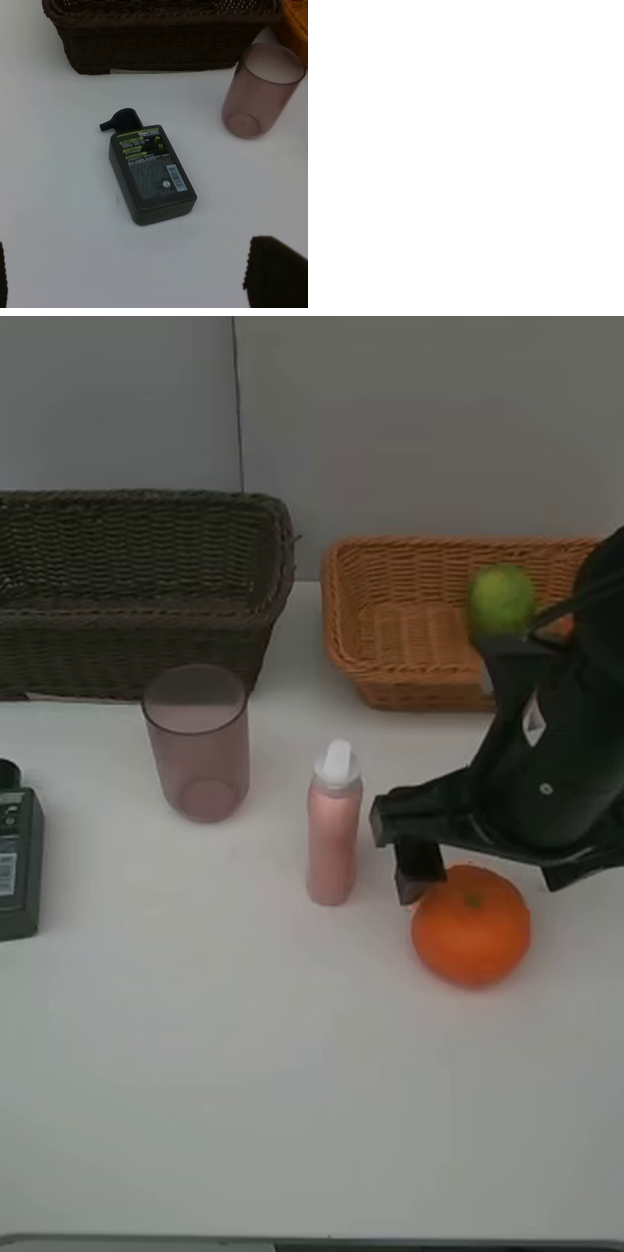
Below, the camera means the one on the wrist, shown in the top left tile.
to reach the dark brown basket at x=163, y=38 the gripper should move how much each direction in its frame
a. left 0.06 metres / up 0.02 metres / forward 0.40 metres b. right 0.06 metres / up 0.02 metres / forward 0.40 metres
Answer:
b.
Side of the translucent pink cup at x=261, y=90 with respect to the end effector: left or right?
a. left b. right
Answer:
b.
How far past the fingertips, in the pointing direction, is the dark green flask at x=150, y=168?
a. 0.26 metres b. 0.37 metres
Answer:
a.
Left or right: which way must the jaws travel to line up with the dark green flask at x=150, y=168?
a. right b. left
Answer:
a.
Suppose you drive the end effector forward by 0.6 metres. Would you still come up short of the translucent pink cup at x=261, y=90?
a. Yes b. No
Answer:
b.
